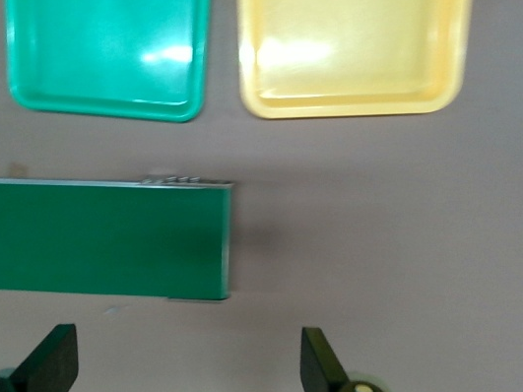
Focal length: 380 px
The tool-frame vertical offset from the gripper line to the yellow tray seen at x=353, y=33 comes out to 9 in up.
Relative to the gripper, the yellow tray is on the right.
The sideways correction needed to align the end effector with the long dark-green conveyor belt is 7 in to the left.
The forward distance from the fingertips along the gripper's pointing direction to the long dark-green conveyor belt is 13 in.
